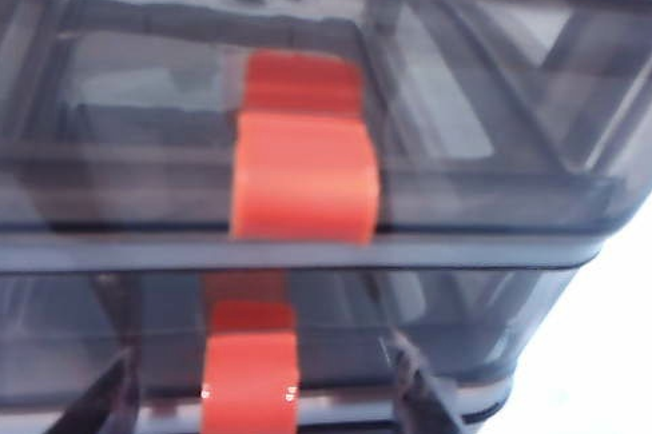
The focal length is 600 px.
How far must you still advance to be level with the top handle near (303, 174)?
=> 1.5 cm
